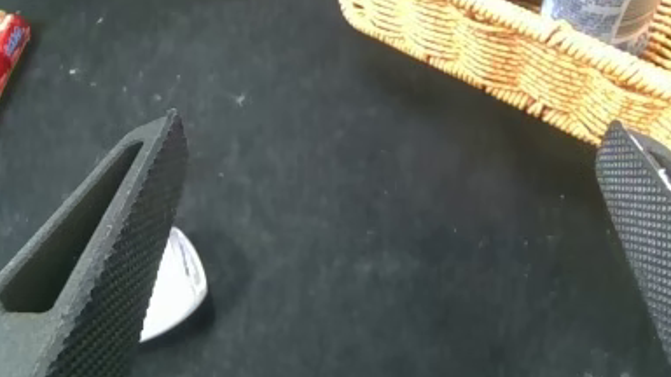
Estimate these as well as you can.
[INFO] the surface at <238, 335> depth (from camera): 25.9 centimetres
[INFO] farther object (the surface at <521, 149> | the surface at <612, 323>): The surface at <521, 149>
[INFO] depth order the surface at <442, 370> vs the surface at <41, 91> - farther: The surface at <41, 91>
[INFO] the surface at <521, 149> to the surface at <343, 206> straight line: 8.6 centimetres
